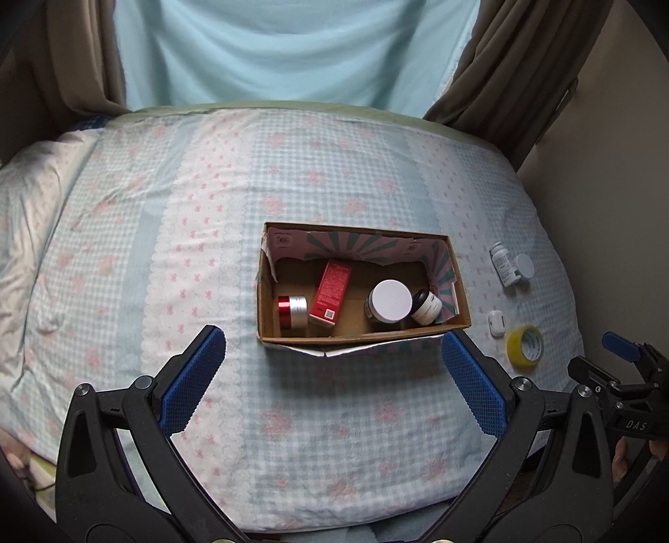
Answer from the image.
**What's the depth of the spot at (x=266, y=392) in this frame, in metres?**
0.340 metres

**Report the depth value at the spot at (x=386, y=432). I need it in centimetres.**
33.7 centimetres

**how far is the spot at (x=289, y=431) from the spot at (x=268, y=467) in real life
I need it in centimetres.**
7.3 centimetres

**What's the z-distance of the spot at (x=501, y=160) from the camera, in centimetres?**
76.8 centimetres

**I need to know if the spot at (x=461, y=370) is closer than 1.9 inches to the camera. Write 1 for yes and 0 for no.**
0

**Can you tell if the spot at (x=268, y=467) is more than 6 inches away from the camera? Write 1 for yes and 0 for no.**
1

